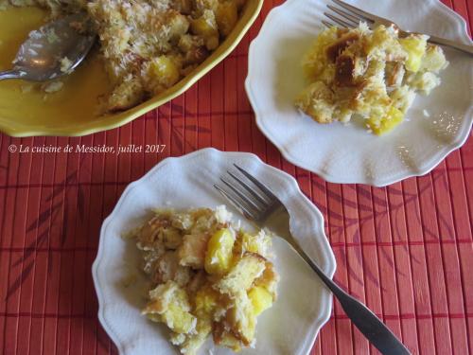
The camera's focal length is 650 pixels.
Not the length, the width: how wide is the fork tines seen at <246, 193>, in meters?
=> 0.026 meters
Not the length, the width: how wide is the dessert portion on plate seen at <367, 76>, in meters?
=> 0.112 meters
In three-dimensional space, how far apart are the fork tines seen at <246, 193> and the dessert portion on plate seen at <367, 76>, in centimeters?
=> 12.3 centimeters
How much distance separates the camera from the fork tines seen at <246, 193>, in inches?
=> 18.8 inches
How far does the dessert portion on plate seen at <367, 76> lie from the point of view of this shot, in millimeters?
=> 476 millimeters
